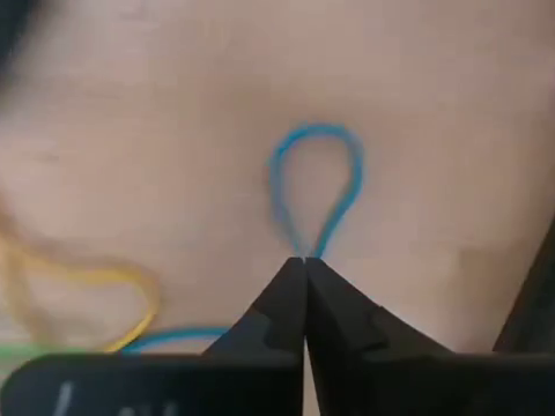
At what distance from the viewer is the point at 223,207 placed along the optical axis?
10.4 centimetres

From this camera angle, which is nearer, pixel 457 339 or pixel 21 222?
pixel 21 222

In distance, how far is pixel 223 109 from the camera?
0.092m

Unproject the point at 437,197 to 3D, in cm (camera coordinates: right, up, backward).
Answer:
(4.7, 0.3, -11.2)

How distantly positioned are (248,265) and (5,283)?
70 mm

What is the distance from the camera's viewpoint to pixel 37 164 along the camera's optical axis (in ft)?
0.303

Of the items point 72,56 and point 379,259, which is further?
point 379,259

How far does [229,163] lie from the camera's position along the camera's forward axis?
0.324 ft

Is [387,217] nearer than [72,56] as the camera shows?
No

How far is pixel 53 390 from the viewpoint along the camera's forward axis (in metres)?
0.034

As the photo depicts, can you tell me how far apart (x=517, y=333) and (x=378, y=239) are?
65 mm

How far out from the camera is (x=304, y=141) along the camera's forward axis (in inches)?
3.90

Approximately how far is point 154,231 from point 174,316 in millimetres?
31

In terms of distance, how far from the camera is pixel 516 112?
0.103m

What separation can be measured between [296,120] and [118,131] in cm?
4.4

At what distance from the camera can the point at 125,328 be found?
118 millimetres

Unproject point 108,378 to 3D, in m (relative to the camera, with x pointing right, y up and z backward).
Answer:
(-0.015, -0.016, -0.034)
